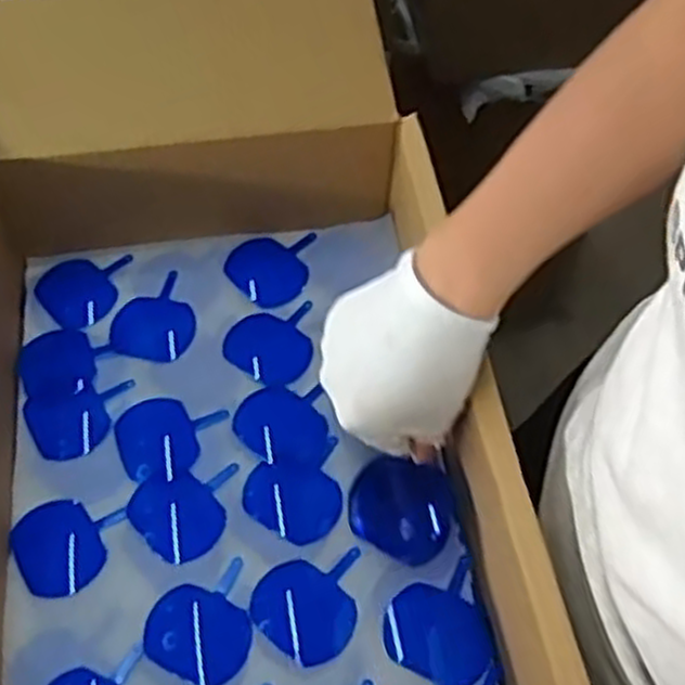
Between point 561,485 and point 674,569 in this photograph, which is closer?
point 674,569

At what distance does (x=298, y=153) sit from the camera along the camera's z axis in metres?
0.556

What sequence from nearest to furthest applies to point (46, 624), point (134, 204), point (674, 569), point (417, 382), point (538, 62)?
point (674, 569)
point (417, 382)
point (46, 624)
point (134, 204)
point (538, 62)

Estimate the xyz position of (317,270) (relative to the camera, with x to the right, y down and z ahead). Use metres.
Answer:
(-0.019, -0.052, 0.609)

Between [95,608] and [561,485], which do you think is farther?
[95,608]

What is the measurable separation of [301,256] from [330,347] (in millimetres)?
174

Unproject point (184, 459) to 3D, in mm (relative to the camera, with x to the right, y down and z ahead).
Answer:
(-100, 74, 529)

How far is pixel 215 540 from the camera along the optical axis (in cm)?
50.3

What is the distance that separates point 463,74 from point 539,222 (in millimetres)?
690

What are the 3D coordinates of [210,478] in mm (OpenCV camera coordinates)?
(-82, 85, 524)

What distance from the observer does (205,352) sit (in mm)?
569

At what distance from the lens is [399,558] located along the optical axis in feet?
1.730

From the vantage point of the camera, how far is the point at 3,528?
0.498 m

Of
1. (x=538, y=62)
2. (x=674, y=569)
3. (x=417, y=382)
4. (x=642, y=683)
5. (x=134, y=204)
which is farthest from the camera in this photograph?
(x=538, y=62)

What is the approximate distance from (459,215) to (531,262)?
0.042 m

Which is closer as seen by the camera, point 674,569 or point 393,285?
point 674,569

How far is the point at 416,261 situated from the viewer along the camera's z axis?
42.8 centimetres

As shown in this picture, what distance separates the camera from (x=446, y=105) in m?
1.064

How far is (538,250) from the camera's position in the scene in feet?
1.351

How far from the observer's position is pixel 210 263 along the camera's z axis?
61.4 centimetres

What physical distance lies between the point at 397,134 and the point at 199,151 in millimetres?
129

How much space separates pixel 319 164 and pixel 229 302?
0.114 m

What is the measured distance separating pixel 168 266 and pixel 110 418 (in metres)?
0.131
